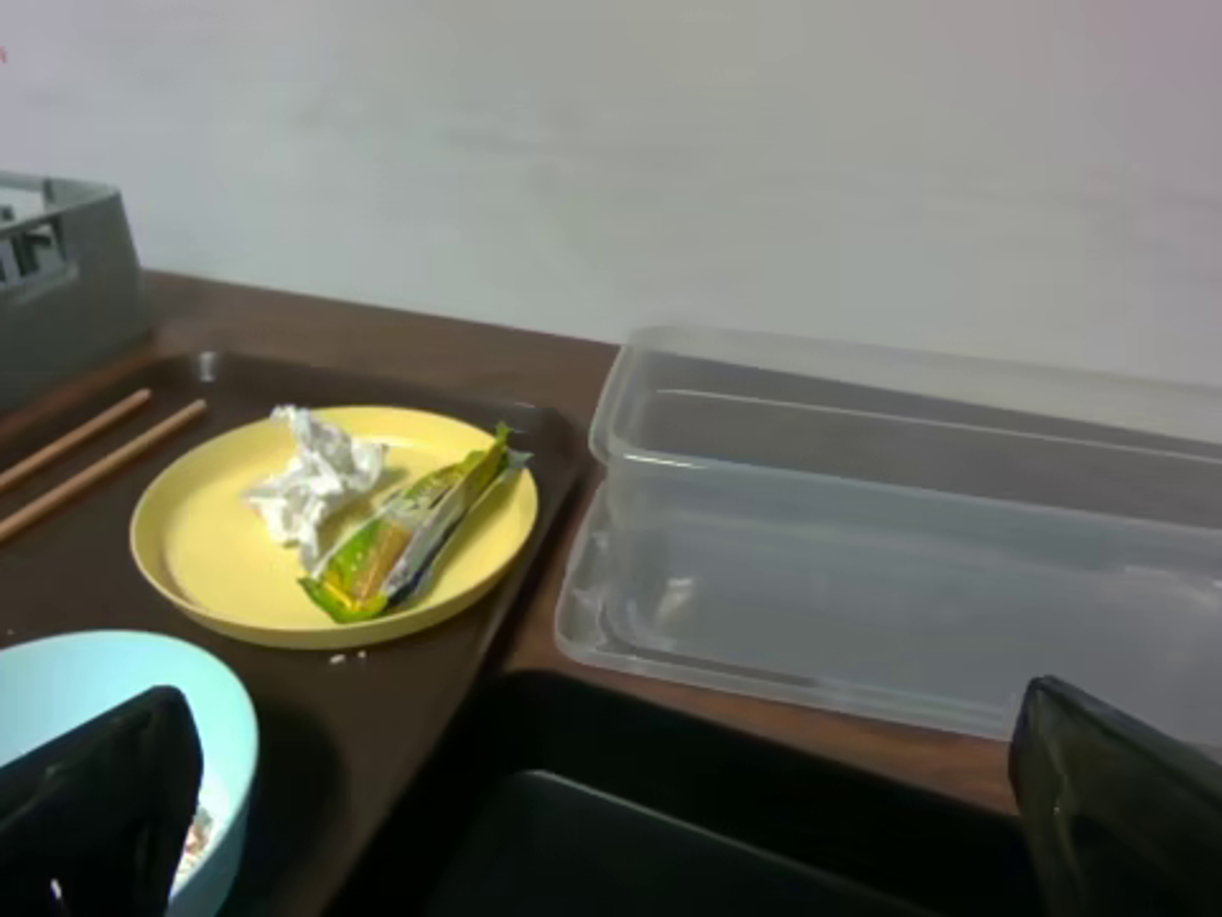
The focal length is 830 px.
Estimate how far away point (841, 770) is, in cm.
25.4
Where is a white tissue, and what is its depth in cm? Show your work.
Location: (332, 472)
Edges: (281, 544), (334, 426)
Span in pixels = √((334 - 281)² + (544 - 426)²) = 129 px
Physical span ≈ 6.4 cm
Distance = focal length × physical span / span in pixels = 830 × 6.4 / 129 = 41.2 cm
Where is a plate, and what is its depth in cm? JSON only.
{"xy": [215, 564], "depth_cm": 37.5}
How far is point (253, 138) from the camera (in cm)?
63.8
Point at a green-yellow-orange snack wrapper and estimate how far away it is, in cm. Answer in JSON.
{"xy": [378, 569], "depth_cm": 35.2}
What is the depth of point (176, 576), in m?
0.365
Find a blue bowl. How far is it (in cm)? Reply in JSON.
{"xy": [26, 691], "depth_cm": 26.0}
